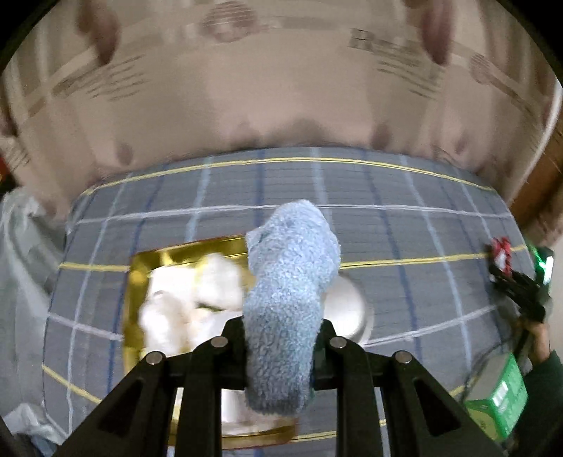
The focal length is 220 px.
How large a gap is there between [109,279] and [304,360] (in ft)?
1.108

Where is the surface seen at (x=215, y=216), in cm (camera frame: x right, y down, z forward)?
(-9.7, -3.9, 32.6)

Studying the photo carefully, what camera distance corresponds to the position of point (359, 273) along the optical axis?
276 millimetres

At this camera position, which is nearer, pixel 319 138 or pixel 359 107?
pixel 359 107

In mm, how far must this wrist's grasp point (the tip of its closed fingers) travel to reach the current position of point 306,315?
51

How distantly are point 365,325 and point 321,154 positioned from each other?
12.48 inches

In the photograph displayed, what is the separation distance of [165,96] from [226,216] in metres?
0.249

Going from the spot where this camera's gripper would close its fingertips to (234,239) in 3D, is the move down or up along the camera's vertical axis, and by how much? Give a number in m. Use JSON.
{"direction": "up", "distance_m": 0.038}

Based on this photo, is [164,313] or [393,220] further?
[393,220]

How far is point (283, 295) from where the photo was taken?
84 millimetres

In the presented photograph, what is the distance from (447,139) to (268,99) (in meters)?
0.437

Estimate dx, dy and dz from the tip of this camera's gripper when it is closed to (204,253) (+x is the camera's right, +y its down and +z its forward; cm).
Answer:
(-9.4, -1.9, 13.6)

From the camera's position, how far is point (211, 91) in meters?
0.284

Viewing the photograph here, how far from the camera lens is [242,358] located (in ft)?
0.245

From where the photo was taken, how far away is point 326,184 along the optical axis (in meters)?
0.365

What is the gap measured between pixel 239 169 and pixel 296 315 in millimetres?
350

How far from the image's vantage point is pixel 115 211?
1.113ft

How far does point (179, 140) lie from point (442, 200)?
56.0 centimetres

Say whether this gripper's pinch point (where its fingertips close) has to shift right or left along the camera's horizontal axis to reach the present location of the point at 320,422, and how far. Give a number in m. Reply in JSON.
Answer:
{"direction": "right", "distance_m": 0.047}

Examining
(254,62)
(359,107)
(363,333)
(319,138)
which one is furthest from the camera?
(319,138)

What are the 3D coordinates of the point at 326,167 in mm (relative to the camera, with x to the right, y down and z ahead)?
(90, -141, 382)

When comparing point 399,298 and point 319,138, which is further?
point 319,138

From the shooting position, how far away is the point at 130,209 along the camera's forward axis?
1.112 ft

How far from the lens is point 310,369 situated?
7.2 cm

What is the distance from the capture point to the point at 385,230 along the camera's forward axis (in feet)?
1.034

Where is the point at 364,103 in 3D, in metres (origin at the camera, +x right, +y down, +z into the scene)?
(0.161, -0.258, 0.318)

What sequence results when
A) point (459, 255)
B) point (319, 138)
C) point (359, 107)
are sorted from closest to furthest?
1. point (459, 255)
2. point (359, 107)
3. point (319, 138)
